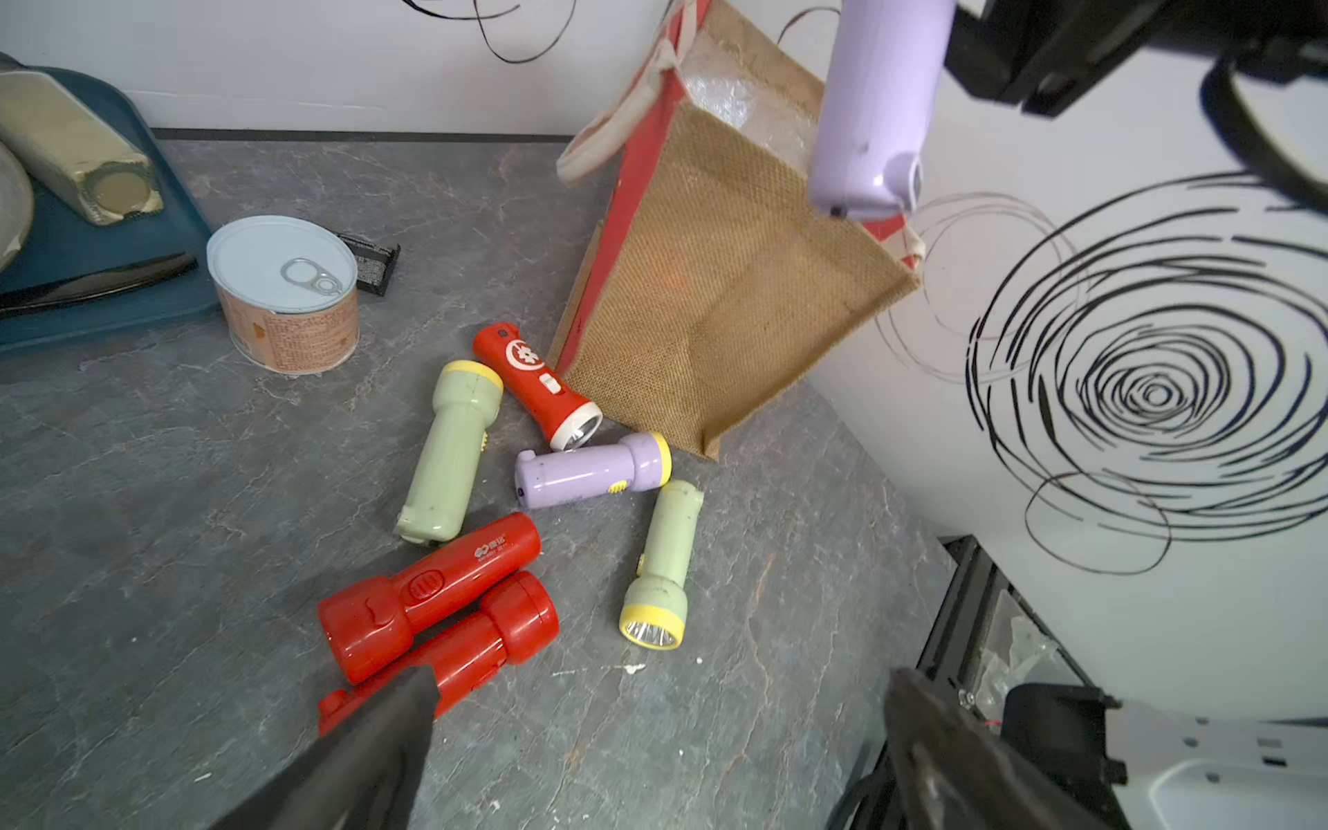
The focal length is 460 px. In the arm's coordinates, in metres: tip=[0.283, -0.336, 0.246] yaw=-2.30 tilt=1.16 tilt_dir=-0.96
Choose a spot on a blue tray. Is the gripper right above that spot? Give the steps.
Blue tray: at (107, 316)
Spot straight below the gripper: (468, 748)
Error right in the image ≈ -0.258 m
Error up in the image ≈ 0.202 m
Image right, in the arm's axes = (cos(yaw), sin(yaw)) = (cos(-2.30), sin(-2.30)) = (-0.666, -0.746)
Image up, in the arm's axes = (-sin(yaw), cos(yaw)) = (0.746, -0.666)
Move = error right · image right + error up · image up = -0.258 · (-0.666, -0.746) + 0.202 · (0.746, -0.666) = (0.323, 0.058) m
New position = tip + move = (0.283, -0.336) + (0.323, 0.058) = (0.606, -0.278) m
Distance to move = √(0.323² + 0.058²) = 0.328 m
Lined up (within 0.02 m)? 0.328 ≥ 0.02, so no
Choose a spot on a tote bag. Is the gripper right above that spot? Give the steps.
Tote bag: at (718, 288)
Spot straight below the gripper: (468, 748)
Error right in the image ≈ 0.097 m
Error up in the image ≈ 0.265 m
Image right, in the arm's axes = (cos(yaw), sin(yaw)) = (cos(-2.30), sin(-2.30)) = (-0.666, -0.746)
Image up, in the arm's axes = (-sin(yaw), cos(yaw)) = (0.746, -0.666)
Move = error right · image right + error up · image up = 0.097 · (-0.666, -0.746) + 0.265 · (0.746, -0.666) = (0.133, -0.249) m
New position = tip + move = (0.283, -0.336) + (0.133, -0.249) = (0.416, -0.585) m
Distance to move = √(0.133² + (-0.249)²) = 0.282 m
Lined up (within 0.02 m)? 0.282 ≥ 0.02, so no
